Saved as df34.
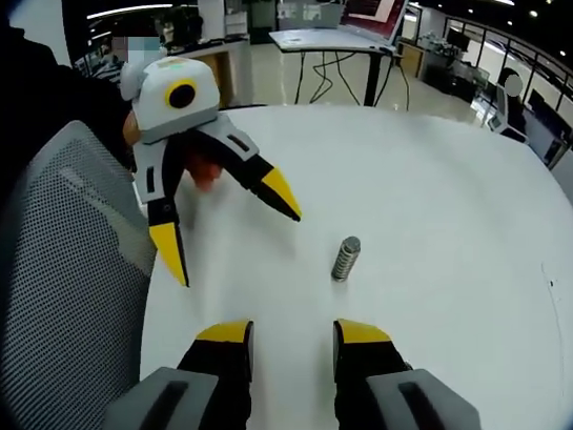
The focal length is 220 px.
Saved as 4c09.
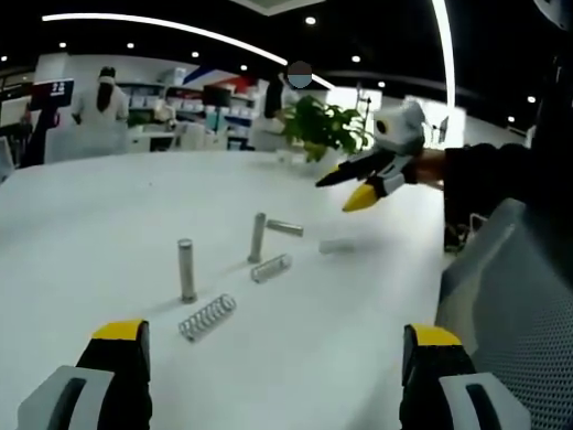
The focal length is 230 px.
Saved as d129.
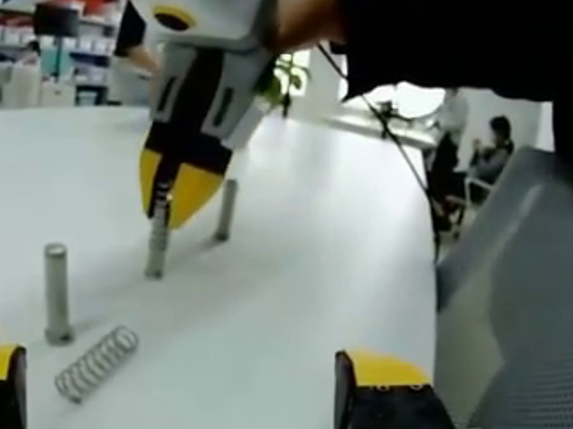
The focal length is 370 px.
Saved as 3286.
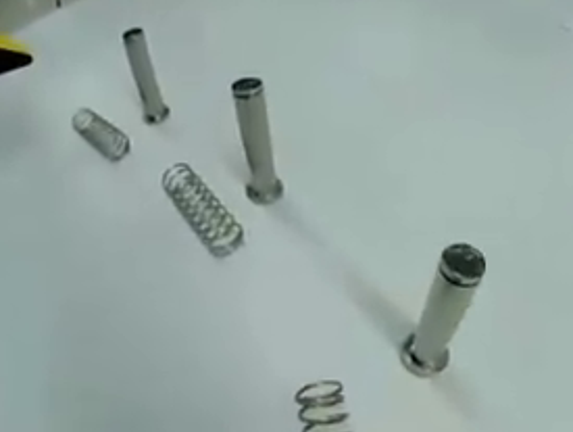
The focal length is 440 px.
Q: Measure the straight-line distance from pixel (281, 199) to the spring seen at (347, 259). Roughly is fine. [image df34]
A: 7cm
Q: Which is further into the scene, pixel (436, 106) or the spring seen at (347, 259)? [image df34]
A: Pixel (436, 106)
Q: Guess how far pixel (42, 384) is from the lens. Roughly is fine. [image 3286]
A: 15cm
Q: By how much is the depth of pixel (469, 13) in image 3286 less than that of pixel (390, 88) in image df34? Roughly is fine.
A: 239cm
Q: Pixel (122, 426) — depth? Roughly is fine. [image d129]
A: 13cm
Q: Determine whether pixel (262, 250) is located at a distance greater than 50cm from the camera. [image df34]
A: No
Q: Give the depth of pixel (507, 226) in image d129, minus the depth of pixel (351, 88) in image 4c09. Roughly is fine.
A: -436cm
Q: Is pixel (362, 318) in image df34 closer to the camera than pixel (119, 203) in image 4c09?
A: Yes
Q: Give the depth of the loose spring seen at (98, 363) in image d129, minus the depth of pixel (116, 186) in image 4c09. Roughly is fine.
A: -27cm
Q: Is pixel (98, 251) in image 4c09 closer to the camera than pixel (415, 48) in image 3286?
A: Yes
